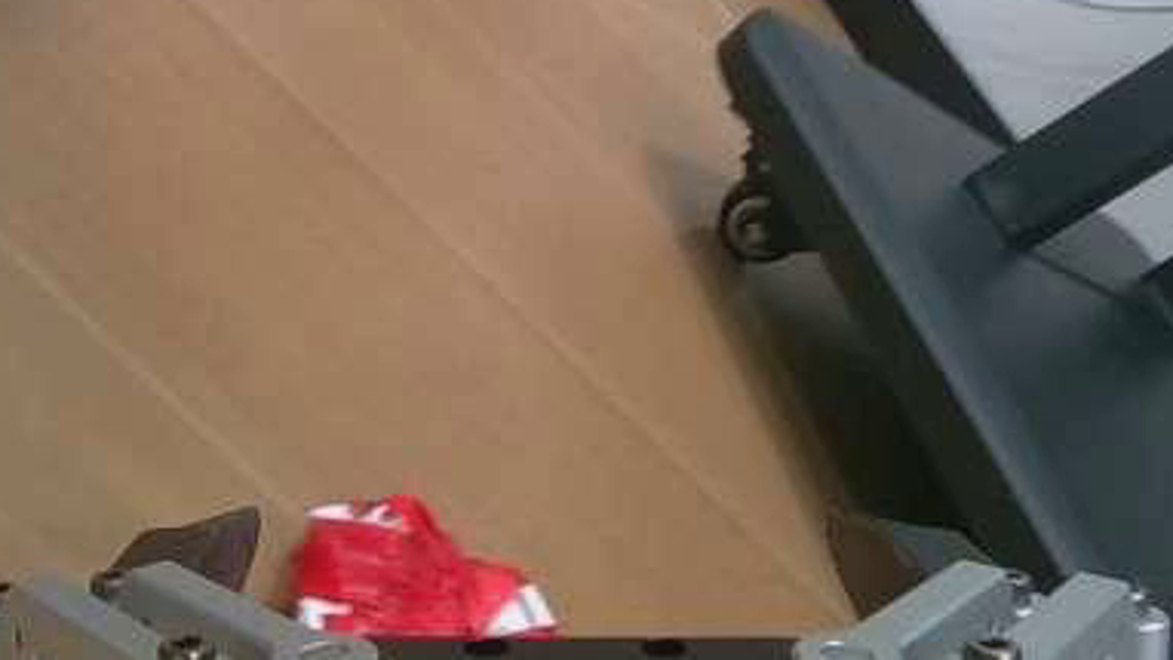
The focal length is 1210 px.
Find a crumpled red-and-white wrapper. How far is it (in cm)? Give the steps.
Position in the image: (413, 575)
Opposite edges: (293, 567), (517, 567)
Size in pixels = 517 - 293 = 224 px
True size ~ 5.4 cm
Depth = focal length * true size / size in pixels = 1210 * 5.4 / 224 = 29.2 cm
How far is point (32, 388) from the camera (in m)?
0.261
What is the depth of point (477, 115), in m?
0.478
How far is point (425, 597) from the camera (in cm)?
27.3
